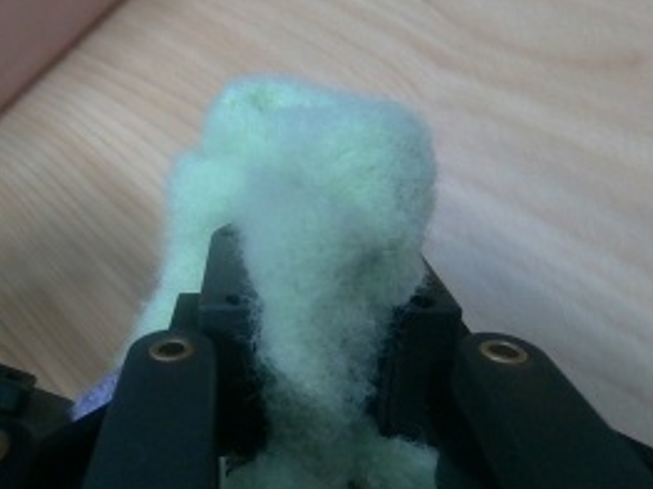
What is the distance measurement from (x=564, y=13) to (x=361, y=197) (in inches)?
6.85

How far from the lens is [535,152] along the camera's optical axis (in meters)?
0.184

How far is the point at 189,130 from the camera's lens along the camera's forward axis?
224 mm

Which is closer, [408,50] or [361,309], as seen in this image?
[361,309]

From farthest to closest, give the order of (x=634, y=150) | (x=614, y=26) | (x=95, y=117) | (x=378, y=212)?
1. (x=95, y=117)
2. (x=614, y=26)
3. (x=634, y=150)
4. (x=378, y=212)

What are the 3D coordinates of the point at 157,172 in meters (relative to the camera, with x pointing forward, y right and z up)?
(0.217, -0.070, 0.030)

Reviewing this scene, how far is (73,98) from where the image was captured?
0.825 ft

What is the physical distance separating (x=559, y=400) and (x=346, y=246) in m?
0.031

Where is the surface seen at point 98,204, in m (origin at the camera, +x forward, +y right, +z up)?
(0.215, -0.095, 0.017)

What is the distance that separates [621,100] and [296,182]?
150 mm

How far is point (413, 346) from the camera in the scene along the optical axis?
78mm

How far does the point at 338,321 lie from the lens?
7.8 cm

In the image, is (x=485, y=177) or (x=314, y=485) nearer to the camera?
(x=314, y=485)

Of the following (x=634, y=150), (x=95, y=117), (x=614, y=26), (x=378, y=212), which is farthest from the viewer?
(x=95, y=117)

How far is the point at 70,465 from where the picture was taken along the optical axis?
0.199 ft

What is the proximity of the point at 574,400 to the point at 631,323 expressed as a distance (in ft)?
0.336

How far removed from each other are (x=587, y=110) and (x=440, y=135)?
0.150ft

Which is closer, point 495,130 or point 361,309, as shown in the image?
point 361,309

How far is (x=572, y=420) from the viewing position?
6.2 centimetres

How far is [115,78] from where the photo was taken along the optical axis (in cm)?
25.1

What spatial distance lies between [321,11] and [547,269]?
0.148 metres

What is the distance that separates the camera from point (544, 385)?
0.068 m

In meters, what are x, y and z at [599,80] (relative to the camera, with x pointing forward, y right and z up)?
(0.192, 0.090, 0.054)
